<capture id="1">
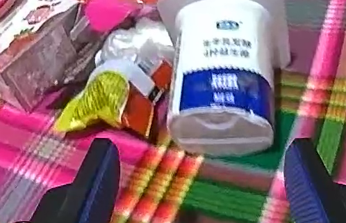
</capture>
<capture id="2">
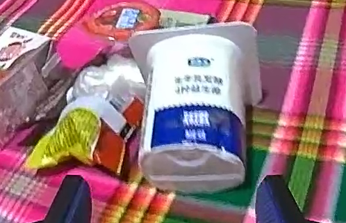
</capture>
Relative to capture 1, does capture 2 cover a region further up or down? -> up
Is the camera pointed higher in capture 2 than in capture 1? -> yes
